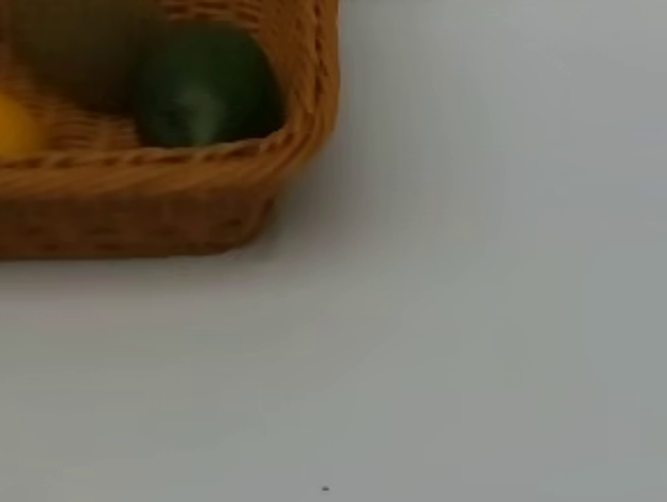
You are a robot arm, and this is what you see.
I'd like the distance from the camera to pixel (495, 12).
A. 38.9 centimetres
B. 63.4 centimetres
B
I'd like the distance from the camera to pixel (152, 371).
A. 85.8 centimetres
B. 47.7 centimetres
B
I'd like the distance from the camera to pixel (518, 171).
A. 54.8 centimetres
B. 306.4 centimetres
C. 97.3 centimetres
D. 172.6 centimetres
A
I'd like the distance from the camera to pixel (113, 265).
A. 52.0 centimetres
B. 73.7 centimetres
A
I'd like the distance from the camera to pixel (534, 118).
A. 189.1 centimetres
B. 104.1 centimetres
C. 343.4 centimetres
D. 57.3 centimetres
D
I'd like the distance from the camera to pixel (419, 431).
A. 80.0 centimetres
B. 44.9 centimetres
B
